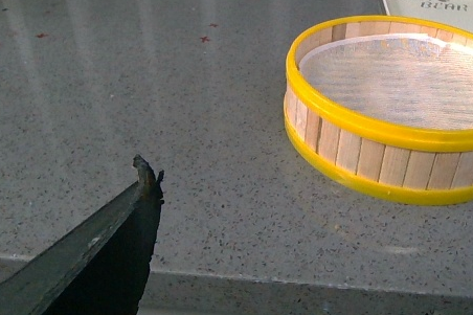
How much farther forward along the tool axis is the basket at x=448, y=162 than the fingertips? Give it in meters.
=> Close to 0.156 m.
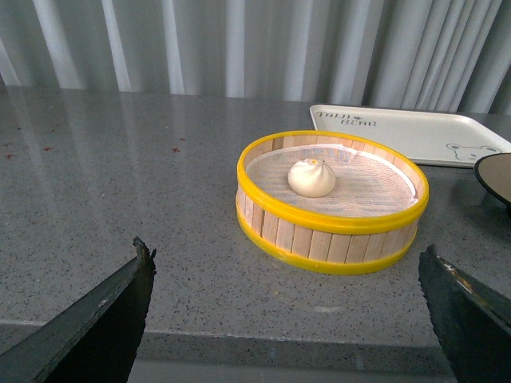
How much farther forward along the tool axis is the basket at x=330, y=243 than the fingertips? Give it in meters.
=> Close to 0.157 m.
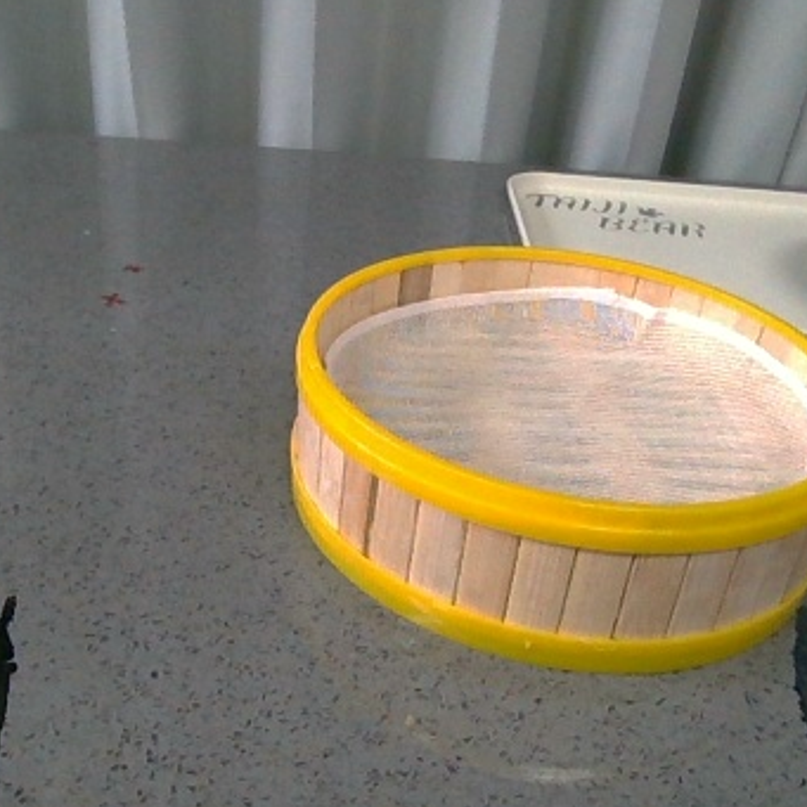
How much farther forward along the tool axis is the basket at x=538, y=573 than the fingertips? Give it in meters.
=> Close to 0.162 m.
